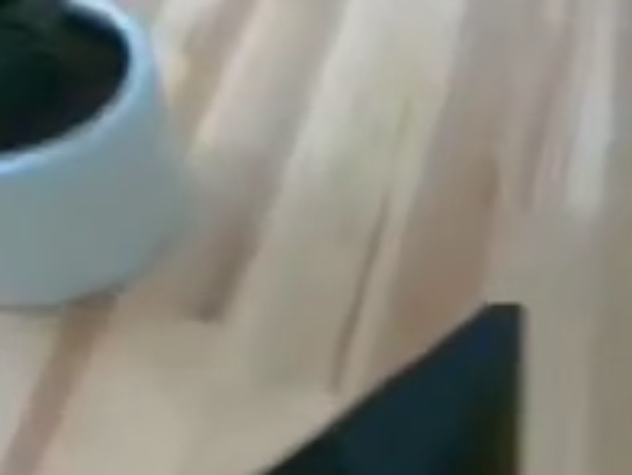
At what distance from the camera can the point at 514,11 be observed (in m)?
0.518

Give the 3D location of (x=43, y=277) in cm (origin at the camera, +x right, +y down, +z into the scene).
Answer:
(-9.5, 1.4, 41.6)

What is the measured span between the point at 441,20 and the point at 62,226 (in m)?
0.215

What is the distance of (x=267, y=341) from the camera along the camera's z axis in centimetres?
40.7

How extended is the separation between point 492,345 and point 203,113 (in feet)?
1.332

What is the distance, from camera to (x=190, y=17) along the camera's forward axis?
0.534 meters

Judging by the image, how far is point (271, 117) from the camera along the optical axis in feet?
1.592

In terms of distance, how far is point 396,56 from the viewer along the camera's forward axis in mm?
504

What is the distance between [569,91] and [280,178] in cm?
13.8

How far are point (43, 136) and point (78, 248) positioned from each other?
43 mm

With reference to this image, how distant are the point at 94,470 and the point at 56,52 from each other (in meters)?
0.147

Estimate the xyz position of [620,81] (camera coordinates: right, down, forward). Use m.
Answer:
(0.143, -0.074, 0.478)

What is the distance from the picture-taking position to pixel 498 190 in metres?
0.443

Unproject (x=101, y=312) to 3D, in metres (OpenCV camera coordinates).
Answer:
(-0.077, 0.028, 0.425)

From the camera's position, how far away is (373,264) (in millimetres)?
425

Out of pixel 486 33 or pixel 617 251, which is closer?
pixel 617 251

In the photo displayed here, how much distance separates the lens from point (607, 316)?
0.395 metres

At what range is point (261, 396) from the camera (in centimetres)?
39.3

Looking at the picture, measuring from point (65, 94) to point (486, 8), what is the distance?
0.217m
